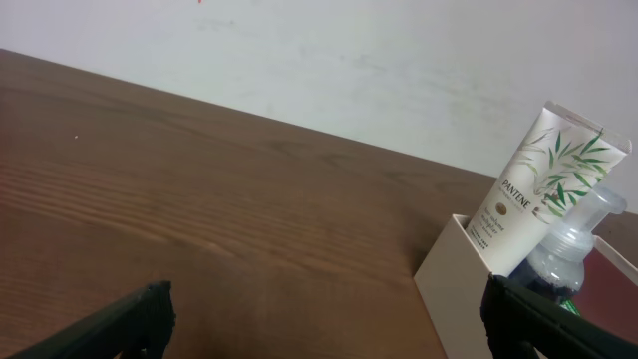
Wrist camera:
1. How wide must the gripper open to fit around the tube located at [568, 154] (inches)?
2.1 inches.
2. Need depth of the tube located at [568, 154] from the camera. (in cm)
22.1 centimetres.
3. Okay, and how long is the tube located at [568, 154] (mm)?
120 millimetres.
